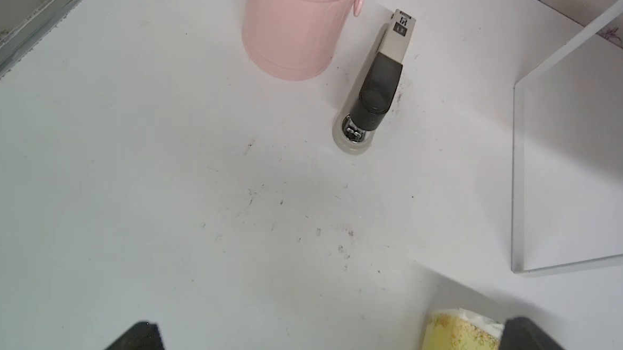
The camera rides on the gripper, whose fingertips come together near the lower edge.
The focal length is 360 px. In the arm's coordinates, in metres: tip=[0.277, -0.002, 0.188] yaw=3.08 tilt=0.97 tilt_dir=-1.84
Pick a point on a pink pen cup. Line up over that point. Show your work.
Pink pen cup: at (296, 7)
Where the gripper would land: (263, 330)
Offset right in the image ≈ -0.002 m
Offset up in the image ≈ 0.195 m
Image right, in the arm's axes = (cos(yaw), sin(yaw)) = (cos(3.08), sin(3.08)) = (-0.998, 0.062)
Image up, in the arm's axes = (-sin(yaw), cos(yaw)) = (-0.062, -0.998)
Move = offset right × image right + offset up × image up = -0.002 × (-0.998, 0.062) + 0.195 × (-0.062, -0.998) = (-0.010, -0.195) m
Target = tip + move = (0.277, -0.002) + (-0.010, -0.195) = (0.267, -0.197) m
Length of the move = √((-0.010)² + (-0.195)²) = 0.195 m
Lined up before the move (within 0.02 m)? 0.195 ≥ 0.02, so no
